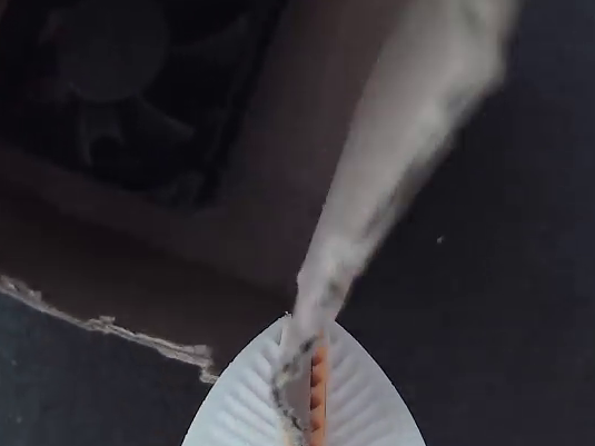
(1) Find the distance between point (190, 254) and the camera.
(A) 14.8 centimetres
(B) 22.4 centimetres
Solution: (B)
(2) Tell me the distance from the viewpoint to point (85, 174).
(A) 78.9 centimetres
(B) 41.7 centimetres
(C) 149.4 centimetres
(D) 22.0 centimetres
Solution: (D)
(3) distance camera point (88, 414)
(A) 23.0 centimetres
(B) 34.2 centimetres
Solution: (A)
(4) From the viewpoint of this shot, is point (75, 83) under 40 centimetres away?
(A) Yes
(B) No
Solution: (A)
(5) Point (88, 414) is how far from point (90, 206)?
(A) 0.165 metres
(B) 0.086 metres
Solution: (B)
